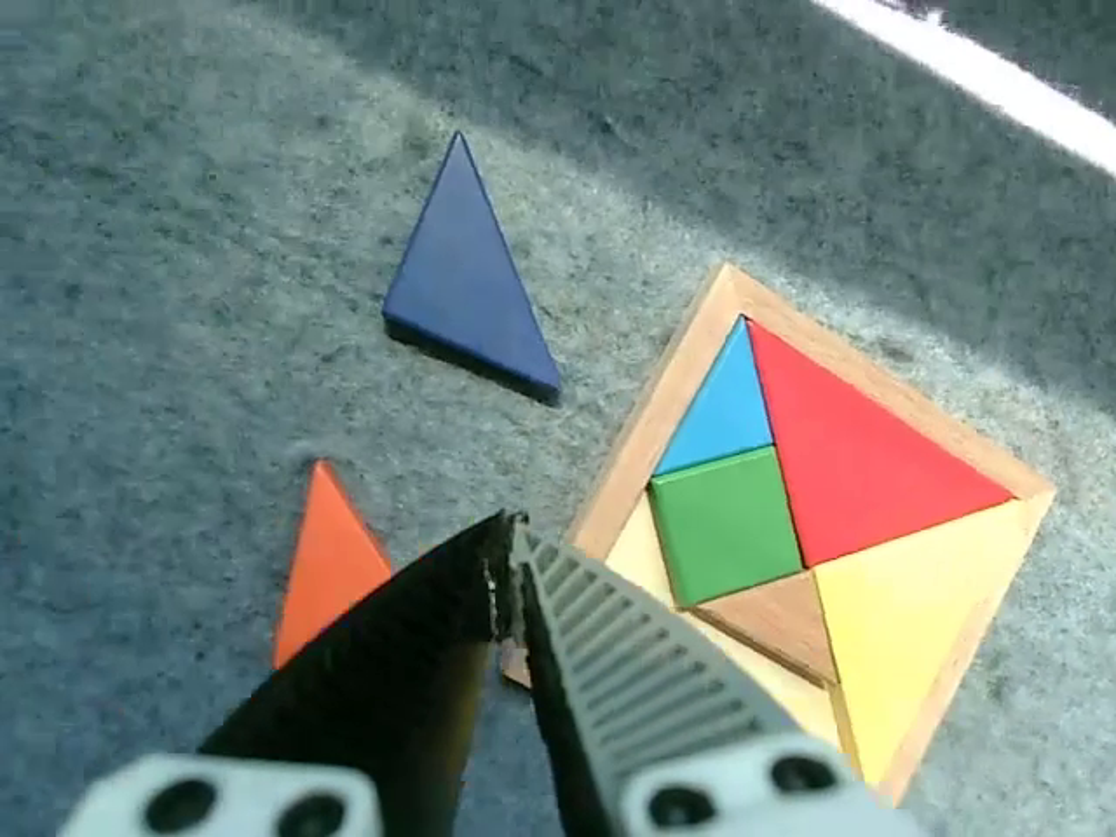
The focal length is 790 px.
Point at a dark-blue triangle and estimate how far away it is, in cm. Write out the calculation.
Position in the image: (455, 300)
Edges: (384, 315), (514, 263)
Size in the image = sqrt((514 - 384)^2 + (315 - 263)^2) = 140 px
Physical size ≈ 3.3 cm
Distance = focal length * physical size / size in the image = 790 * 3.3 / 140 = 18.6 cm
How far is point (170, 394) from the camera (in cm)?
18.2
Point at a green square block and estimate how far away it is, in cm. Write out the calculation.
Position in the image: (722, 515)
Edges: (708, 463), (742, 589)
Size in the image = sqrt((742 - 708)^2 + (589 - 463)^2) = 131 px
Physical size ≈ 3.5 cm
Distance = focal length * physical size / size in the image = 790 * 3.5 / 131 = 21.1 cm
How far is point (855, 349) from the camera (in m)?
0.213
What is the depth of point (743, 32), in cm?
20.8
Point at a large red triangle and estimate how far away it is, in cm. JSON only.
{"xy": [869, 483], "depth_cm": 21.4}
